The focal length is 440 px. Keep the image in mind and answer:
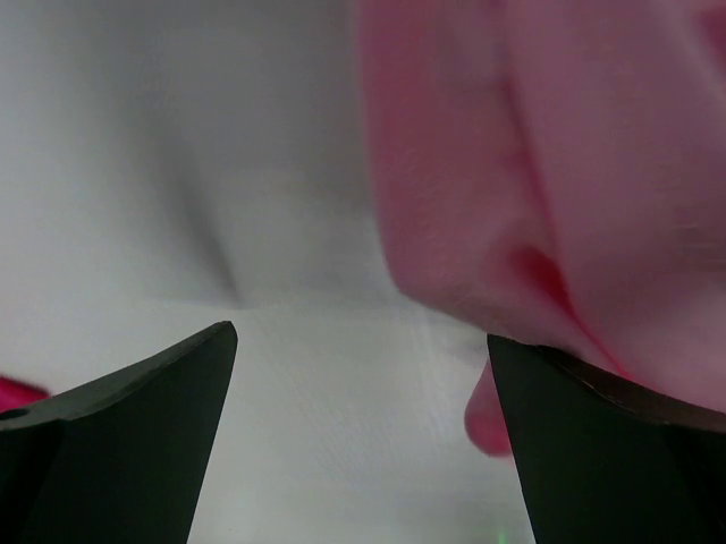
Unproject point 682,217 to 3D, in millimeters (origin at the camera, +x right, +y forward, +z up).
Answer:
(81, 111, 15)

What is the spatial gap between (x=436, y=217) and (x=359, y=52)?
0.155 feet

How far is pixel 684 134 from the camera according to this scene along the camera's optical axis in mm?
99

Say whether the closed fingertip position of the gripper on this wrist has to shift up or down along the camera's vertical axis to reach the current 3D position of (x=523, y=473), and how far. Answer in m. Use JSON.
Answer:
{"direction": "down", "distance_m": 0.035}

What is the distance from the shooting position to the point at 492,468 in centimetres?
24.9

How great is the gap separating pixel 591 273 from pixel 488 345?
0.143 ft

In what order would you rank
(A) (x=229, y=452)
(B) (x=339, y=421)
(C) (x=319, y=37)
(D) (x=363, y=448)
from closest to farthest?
1. (C) (x=319, y=37)
2. (B) (x=339, y=421)
3. (D) (x=363, y=448)
4. (A) (x=229, y=452)

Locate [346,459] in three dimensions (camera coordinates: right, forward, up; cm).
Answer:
(-1.0, 25.9, -10.6)

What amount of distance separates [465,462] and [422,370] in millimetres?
97

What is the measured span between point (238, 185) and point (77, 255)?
0.07m

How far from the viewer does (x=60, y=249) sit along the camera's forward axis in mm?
150

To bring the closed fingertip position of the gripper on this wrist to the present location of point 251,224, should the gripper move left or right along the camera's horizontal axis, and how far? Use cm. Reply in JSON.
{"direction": "left", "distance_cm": 3.3}

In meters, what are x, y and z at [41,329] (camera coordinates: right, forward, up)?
(-0.139, 0.189, -0.022)

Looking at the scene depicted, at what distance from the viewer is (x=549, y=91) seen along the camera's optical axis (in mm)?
98

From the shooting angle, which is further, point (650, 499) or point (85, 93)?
point (85, 93)

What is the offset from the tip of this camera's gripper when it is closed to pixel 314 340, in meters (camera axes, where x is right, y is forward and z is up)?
(-0.018, 0.025, -0.007)

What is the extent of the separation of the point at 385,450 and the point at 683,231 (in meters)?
0.18

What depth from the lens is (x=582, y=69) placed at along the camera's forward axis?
0.309 feet

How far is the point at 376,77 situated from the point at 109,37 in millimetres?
60

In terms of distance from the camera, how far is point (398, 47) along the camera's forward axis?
9.2 centimetres

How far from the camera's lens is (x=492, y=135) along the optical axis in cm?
10.8

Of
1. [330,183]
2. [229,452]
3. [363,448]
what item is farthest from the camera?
[229,452]

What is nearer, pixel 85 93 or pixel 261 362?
pixel 85 93

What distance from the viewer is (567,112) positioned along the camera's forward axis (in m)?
0.10

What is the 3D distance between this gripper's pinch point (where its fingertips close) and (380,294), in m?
0.01

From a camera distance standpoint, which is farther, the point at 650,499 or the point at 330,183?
the point at 330,183

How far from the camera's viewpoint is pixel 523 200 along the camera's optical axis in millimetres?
117
